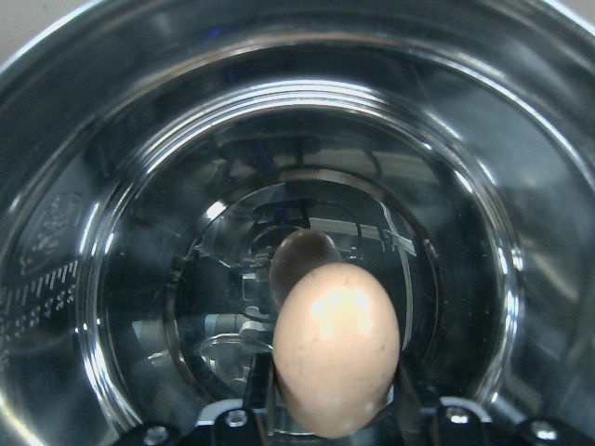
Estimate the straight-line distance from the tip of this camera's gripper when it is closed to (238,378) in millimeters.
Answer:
76

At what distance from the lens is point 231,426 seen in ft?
0.361

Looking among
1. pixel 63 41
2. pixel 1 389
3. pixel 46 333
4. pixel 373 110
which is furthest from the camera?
pixel 373 110

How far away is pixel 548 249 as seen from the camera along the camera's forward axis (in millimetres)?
173

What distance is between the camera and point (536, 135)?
0.508ft

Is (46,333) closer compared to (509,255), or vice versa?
(46,333)

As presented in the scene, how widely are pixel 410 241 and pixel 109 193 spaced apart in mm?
139

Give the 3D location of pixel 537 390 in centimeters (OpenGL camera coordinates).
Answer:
(9.7, -6.9, -17.6)

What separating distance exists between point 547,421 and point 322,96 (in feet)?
0.447

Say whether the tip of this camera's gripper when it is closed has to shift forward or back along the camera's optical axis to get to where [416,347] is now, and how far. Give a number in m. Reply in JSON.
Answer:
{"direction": "forward", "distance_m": 0.055}

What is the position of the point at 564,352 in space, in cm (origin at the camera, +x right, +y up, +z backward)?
(10.3, -5.1, -16.8)

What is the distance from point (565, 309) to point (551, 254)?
22 millimetres

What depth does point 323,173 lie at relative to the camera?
8.15 inches

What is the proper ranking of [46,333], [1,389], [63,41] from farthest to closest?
1. [46,333]
2. [1,389]
3. [63,41]

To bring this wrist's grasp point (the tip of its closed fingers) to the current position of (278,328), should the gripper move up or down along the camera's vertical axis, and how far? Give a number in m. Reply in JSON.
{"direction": "up", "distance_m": 0.023}

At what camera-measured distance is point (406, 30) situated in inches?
5.55

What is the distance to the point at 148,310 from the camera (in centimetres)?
20.4

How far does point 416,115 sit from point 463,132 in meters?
0.020

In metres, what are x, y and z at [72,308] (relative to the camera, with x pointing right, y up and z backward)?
(-0.092, -0.035, -0.173)

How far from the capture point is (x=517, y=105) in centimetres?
15.1

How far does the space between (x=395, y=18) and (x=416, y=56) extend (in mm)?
19

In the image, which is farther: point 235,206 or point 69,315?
point 235,206

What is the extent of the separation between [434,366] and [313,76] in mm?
146

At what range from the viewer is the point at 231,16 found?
0.129m

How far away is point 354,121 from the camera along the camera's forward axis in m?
0.188

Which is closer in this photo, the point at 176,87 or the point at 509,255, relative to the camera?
the point at 176,87

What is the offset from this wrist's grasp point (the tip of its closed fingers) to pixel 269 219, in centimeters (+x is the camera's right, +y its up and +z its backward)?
(-2.7, 6.0, -4.4)
